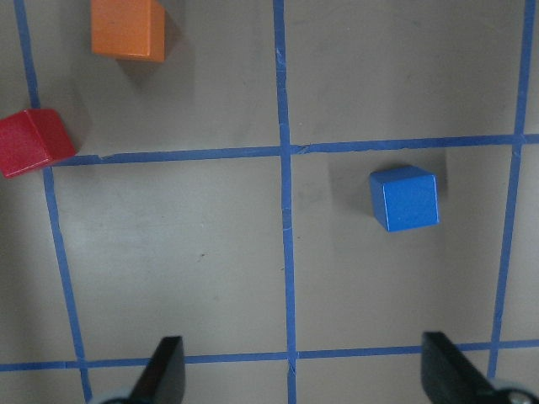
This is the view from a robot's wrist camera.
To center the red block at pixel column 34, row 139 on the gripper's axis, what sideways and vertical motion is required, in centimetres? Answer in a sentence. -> In gripper coordinates, pointing the fingers straight at the red block at pixel column 34, row 139 calls for a shift of 22.2 cm left and 9.7 cm up.
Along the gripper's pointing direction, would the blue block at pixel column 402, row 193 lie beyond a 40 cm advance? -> No.
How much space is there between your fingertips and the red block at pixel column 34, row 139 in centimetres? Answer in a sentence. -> Measured from the fingertips, the red block at pixel column 34, row 139 is 31.0 cm away.
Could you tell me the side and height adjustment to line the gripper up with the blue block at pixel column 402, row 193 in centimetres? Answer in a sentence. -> Pointing the fingers straight at the blue block at pixel column 402, row 193 calls for a shift of 10.8 cm right and 4.8 cm up.
